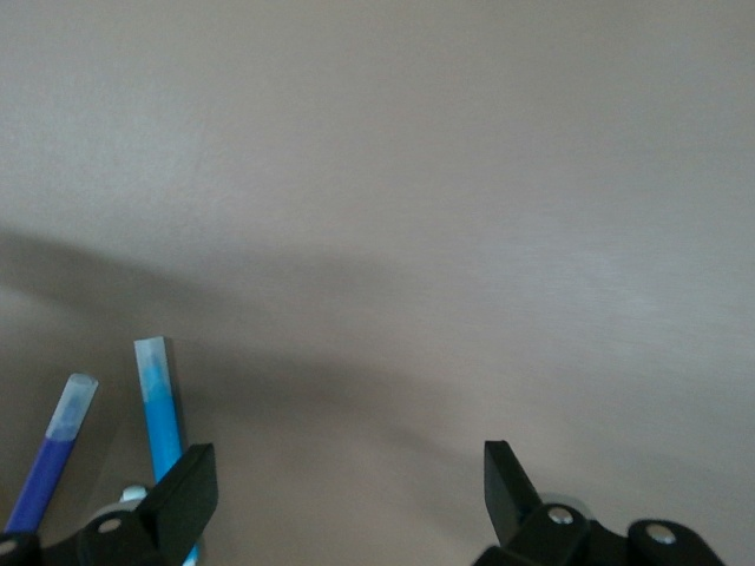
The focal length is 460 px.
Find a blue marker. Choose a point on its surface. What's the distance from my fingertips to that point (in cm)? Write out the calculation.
Where the fingertips would meet: pixel (350, 451), depth ≈ 16.4 cm
Blue marker: pixel (79, 389), depth ≈ 25.3 cm
Forward = object depth − fingertip depth = 25.3 − 16.4 = 8.9 cm
Right of the fingertips ≈ -15.7 cm
Down from the fingertips ≈ -0.1 cm
Total distance = √(forward² + right² + down²) = √(8.9² + (-15.7)² + (-0.1)²) = 18.0 cm
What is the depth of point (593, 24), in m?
0.231
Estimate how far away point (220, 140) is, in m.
0.250
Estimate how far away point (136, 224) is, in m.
0.255
